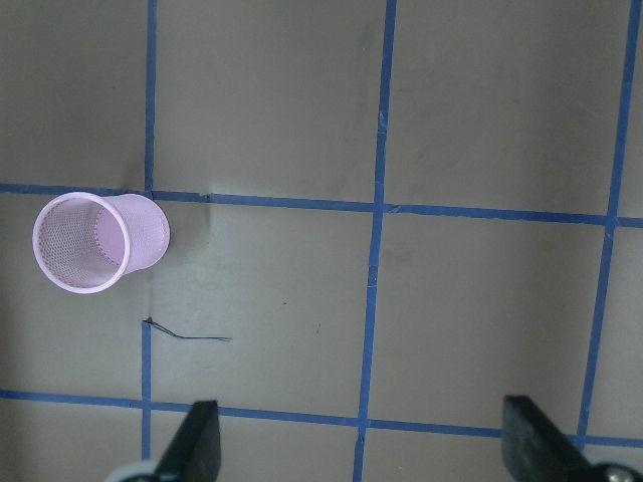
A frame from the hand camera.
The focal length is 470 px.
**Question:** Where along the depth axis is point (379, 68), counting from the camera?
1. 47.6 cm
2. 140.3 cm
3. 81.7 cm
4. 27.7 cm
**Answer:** 1

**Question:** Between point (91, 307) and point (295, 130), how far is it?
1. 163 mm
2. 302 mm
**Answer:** 2

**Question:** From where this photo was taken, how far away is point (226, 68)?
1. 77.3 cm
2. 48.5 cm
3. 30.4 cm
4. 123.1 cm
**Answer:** 2

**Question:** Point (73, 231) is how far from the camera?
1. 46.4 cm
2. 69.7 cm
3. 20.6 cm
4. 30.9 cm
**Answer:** 1

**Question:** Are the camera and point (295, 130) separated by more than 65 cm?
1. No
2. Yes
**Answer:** 1

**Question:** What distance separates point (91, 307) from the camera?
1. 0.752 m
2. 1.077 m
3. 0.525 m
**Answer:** 3

